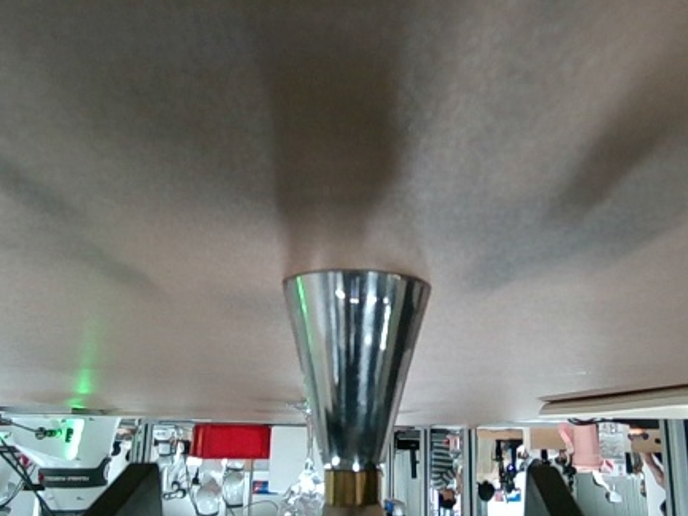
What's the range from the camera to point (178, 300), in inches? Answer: Close to 7.6 inches.
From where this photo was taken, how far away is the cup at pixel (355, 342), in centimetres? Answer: 15.4 centimetres, roughly.
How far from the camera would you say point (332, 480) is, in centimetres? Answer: 15.8 centimetres or so.
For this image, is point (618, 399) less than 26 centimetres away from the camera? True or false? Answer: false
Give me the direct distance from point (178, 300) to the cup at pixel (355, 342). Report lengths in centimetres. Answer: It's about 6.6 centimetres.
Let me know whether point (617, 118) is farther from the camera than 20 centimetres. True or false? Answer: false
